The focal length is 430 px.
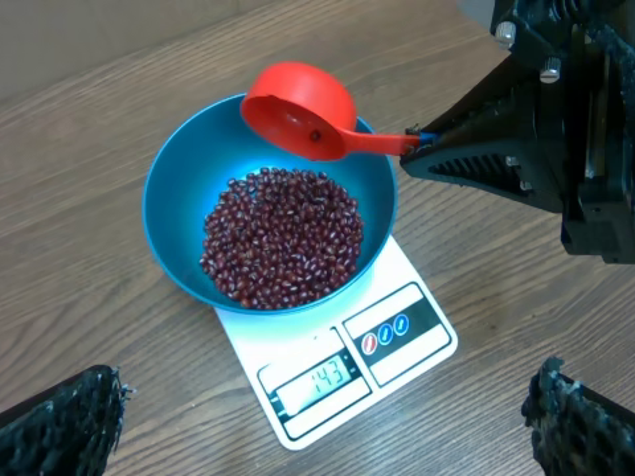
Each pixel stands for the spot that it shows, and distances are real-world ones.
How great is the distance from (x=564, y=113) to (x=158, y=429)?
0.33 meters

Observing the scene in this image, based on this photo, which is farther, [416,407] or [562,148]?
[416,407]

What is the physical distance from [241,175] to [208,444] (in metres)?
0.21

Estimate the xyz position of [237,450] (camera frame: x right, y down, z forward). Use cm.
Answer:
(-5.8, 15.5, 31.3)

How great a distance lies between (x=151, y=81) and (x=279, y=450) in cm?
38.7

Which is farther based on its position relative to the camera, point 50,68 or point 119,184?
point 50,68

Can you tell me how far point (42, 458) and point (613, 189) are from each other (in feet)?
0.53

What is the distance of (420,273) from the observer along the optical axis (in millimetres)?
365

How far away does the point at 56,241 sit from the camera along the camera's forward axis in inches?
15.32

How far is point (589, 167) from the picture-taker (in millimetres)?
140

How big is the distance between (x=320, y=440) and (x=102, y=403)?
0.838ft

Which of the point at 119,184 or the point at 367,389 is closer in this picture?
the point at 367,389

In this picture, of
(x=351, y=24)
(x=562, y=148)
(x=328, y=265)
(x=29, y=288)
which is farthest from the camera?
(x=351, y=24)

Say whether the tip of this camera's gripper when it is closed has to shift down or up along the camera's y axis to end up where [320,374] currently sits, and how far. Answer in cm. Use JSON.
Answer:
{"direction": "down", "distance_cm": 6.7}

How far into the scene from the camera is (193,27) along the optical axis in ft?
1.61

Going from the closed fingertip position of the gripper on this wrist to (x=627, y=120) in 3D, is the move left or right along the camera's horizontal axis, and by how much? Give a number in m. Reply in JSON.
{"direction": "right", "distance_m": 0.101}

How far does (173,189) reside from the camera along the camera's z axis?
31.1 centimetres

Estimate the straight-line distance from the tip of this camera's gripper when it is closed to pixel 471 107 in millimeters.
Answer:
145

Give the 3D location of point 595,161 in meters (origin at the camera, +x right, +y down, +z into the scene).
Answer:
(0.092, -0.025, 0.139)

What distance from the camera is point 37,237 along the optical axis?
15.42 inches

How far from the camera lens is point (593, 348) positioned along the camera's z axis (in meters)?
0.33

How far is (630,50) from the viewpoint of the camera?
4.68 inches

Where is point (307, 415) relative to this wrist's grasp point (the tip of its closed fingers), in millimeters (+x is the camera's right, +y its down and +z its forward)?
(-9, 93, 211)

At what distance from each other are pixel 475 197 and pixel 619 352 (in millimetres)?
171

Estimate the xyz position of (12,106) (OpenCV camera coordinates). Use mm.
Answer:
(-319, -138, 456)

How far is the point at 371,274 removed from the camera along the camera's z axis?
34.2 centimetres

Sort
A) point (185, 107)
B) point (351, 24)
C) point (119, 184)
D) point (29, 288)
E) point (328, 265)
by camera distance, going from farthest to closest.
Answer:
1. point (351, 24)
2. point (185, 107)
3. point (119, 184)
4. point (29, 288)
5. point (328, 265)
